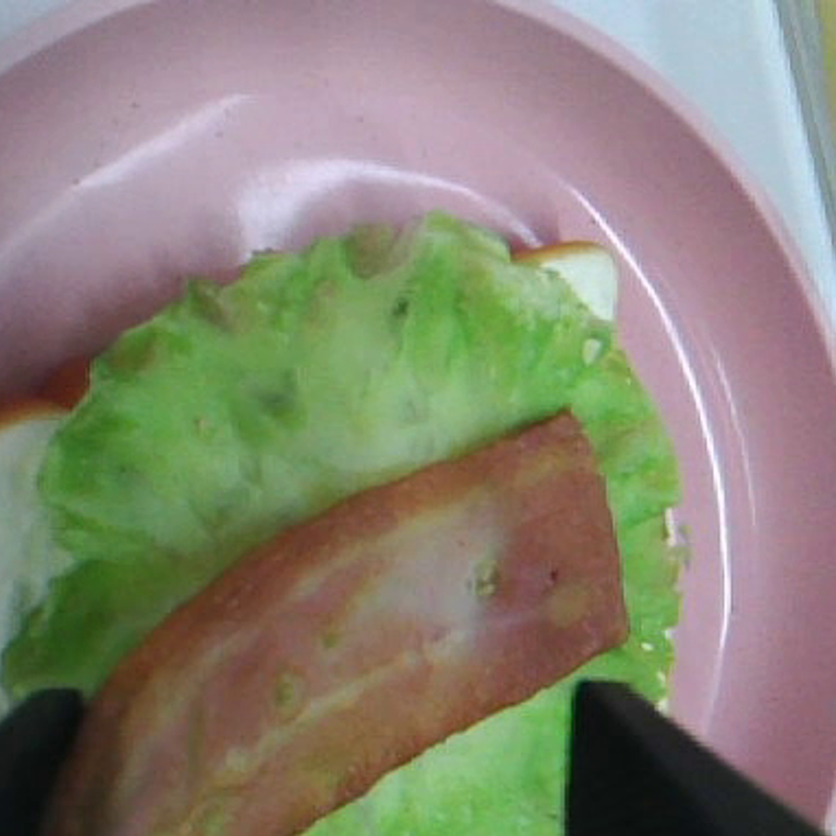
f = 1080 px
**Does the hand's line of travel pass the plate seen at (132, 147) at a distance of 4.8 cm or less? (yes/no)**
No

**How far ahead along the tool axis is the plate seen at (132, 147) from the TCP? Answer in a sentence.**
Projected onto the approach axis, the distance from the fingertips to the plate seen at (132, 147) comes to 6.7 cm.

